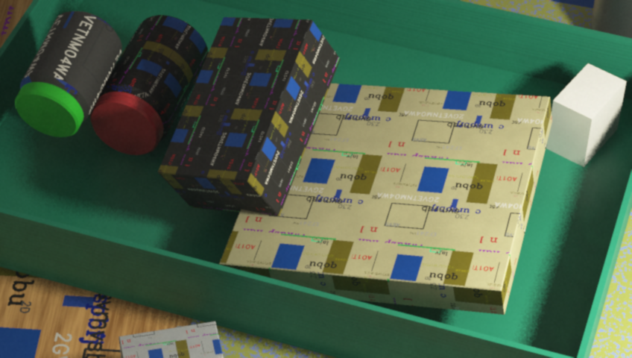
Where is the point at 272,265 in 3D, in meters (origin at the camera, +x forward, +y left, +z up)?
(1.491, 0.037, -0.073)

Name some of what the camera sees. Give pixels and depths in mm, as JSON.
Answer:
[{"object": "block", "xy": [586, 114], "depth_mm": 1610}, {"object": "box", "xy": [405, 199], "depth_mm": 1520}]

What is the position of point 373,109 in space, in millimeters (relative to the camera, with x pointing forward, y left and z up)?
(1608, -53, 64)

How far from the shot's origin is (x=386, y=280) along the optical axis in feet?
4.790

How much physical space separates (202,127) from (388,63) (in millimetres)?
280

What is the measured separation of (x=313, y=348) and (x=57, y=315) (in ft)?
0.740

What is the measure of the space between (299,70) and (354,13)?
0.232 metres

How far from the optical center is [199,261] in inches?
57.81

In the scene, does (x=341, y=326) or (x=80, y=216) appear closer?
(x=341, y=326)

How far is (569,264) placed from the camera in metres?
1.566

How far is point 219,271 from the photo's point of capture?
57.61 inches

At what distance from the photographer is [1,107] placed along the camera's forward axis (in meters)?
1.674

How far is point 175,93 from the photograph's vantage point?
1.638 m

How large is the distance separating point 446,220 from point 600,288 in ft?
0.468

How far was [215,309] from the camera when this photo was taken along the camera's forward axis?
4.930ft

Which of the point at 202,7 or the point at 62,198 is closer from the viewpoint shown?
the point at 62,198

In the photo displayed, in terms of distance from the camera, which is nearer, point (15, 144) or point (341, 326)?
point (341, 326)

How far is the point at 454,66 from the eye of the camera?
68.76 inches
